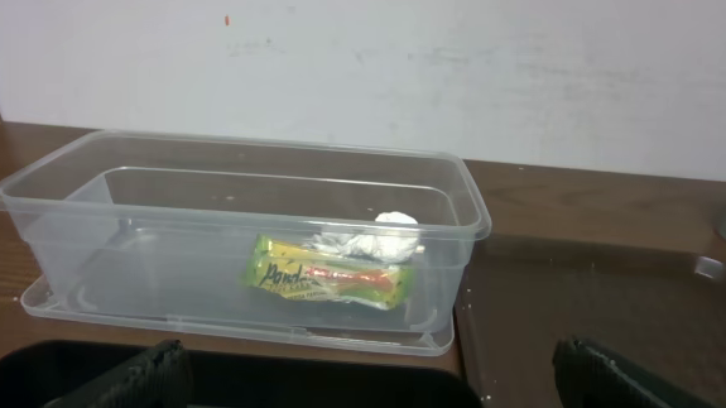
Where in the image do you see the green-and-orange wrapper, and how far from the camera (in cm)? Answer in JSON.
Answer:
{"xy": [327, 277], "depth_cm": 27.9}

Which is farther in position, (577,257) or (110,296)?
(577,257)

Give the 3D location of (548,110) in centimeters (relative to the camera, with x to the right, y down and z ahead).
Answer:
(25.9, -13.0, 56.8)

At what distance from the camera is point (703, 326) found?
1.112 ft

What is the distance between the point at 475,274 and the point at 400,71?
0.996 ft

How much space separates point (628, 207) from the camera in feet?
1.696

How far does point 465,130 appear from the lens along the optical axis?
58.9 centimetres

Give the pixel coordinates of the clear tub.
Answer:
(39, 202)

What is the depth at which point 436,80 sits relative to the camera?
0.555m

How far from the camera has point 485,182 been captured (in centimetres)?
55.0

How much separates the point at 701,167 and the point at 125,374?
2.519 feet

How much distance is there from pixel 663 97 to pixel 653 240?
0.228 metres

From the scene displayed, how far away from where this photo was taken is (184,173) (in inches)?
15.55

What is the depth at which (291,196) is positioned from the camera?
0.400 metres

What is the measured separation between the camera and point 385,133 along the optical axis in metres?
0.594

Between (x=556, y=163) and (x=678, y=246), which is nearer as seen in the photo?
(x=678, y=246)

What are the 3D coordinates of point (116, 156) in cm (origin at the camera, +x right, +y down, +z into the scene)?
(-22.3, -4.3, 37.4)

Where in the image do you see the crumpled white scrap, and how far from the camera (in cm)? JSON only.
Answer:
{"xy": [390, 234], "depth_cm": 25.2}

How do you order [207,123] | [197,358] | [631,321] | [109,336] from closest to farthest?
[197,358] < [109,336] < [631,321] < [207,123]

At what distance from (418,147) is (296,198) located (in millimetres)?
262
